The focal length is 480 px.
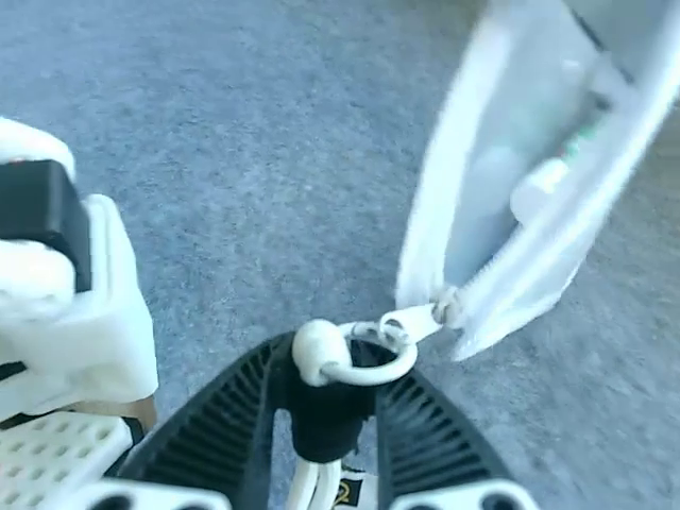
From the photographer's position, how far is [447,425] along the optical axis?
0.09 meters

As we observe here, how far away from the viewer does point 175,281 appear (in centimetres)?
27.1

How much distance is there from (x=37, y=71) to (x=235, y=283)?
0.26m

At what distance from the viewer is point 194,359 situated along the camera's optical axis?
9.60 inches

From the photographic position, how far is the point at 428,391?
10.1 cm

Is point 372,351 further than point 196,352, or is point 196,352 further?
point 196,352

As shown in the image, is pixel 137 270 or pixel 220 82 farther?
pixel 220 82

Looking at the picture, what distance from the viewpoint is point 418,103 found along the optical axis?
407 millimetres

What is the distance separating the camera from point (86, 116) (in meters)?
0.35

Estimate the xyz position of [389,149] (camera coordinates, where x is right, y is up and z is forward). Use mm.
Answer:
(28, 81, 366)

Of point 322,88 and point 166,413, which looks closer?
point 166,413

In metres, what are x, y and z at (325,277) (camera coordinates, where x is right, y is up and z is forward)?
(-0.016, -0.013, 0.285)

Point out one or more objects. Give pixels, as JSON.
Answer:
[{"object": "zip ring", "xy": [356, 356]}]

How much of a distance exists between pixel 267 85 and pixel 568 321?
0.29 meters

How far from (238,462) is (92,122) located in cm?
33.6

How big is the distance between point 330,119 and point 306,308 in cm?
17.6

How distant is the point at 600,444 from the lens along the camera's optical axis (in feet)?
0.79

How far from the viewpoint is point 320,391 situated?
111 mm
